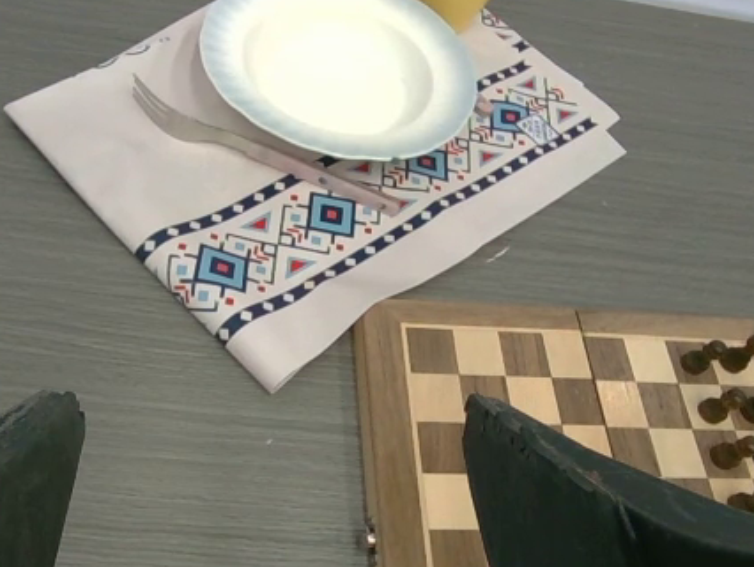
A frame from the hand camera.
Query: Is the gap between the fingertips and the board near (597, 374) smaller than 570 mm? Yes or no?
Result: Yes
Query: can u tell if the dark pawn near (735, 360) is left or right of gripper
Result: Confirmed: right.
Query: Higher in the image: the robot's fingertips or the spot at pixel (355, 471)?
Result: In the image, the robot's fingertips appear higher than the spot at pixel (355, 471).
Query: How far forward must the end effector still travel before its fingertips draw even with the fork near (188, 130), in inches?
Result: Approx. 13.4 in.
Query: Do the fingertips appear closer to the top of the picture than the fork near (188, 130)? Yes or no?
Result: No.
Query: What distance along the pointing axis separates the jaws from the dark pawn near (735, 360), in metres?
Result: 0.179 m forward.
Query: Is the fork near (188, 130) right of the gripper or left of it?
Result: Should be left.
